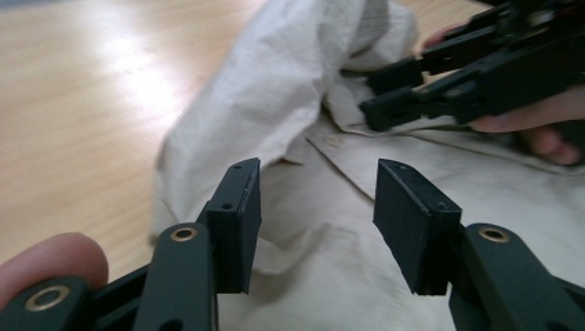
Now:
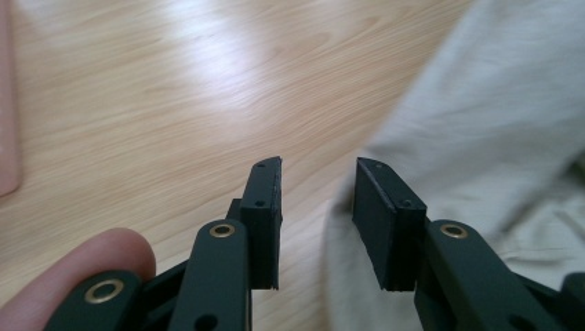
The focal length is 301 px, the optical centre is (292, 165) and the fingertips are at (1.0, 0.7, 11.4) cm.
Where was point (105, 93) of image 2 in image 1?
[37, 121]
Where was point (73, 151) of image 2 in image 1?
[7, 172]
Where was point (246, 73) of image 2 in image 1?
[175, 98]
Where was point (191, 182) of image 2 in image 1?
[128, 189]
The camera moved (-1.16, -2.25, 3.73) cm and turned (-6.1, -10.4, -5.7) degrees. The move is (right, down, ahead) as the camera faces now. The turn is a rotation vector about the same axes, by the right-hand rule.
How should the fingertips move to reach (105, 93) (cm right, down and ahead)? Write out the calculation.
Match in image 1: (37, 121)
Lens distortion: small
Corrected for the turn = (37, 121) rotated by (6.1, 10.4, 5.7) degrees = (121, 75)
Disparity in y = 75 - 93 = -18 px
Pixels from centre = 75 - 165 = -90 px
Depth = (focal length * move down - pixels from centre * move ahead) / disparity = (301 * (-2.25) - (-90) * 3.73) / (-18) = (-677.25 - (-335.7)) / (-18) = -341.55 / (-18) = 19.0 cm
Right of the camera ~ -12.0 cm
Down from the camera ~ -4.6 cm
From the fingertips = (right, down, depth) - fingertips = (-12.0, -4.6, 19.0) - (1.0, 0.7, 11.4) = (-13.0, -5.3, 7.6) cm
Between the fingers? no
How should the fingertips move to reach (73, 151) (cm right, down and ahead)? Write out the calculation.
Match in image 1: (7, 172)
Lens distortion: small
Corrected for the turn = (7, 172) rotated by (6.1, 10.4, 5.7) degrees = (97, 119)
Disparity in y = 119 - 151 = -32 px
Pixels from centre = 119 - 165 = -46 px
Depth = (focal length * move down - pixels from centre * move ahead) / disparity = (301 * (-2.25) - (-46) * 3.73) / (-32) = (-677.25 - (-171.58)) / (-32) = -505.67 / (-32) = 15.8 cm
Right of the camera = (x - centre x) * depth / focal length = (73 - 292) * 15.8 / 301 = -11.5 cm
Down from the camera = (y - centre y) * depth / focal length = (151 - 165) * 15.8 / 301 = -0.7 cm
From the fingertips = (right, down, depth) - fingertips = (-11.5, -0.7, 15.8) - (1.0, 0.7, 11.4) = (-12.5, -1.4, 4.4) cm
Between the fingers? no
